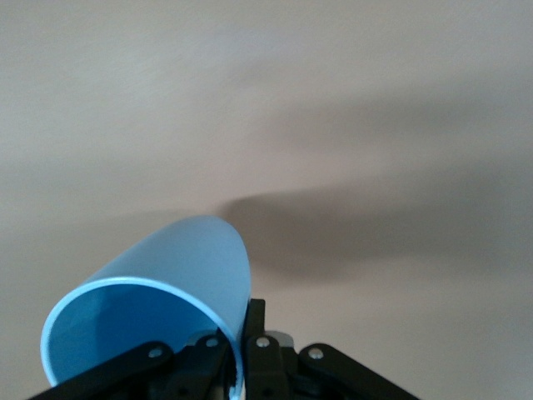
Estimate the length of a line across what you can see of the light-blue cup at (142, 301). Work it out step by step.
Physical size ≈ 6.8 cm
Endpoints: (65, 295), (246, 309)
Size in pixels = √((246 − 65)² + (309 − 295)²) = 182 px
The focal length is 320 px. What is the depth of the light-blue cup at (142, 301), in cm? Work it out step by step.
Distance from the camera = focal length × physical size ÷ size in pixels = 320 × 6.8 ÷ 182 = 12.0 cm
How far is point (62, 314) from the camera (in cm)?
12.4
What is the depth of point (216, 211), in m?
0.252
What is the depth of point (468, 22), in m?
0.195
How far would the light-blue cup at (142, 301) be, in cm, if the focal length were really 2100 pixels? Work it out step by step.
Distance from the camera = focal length × physical size ÷ size in pixels = 2100 × 6.8 ÷ 182 = 78.5 cm
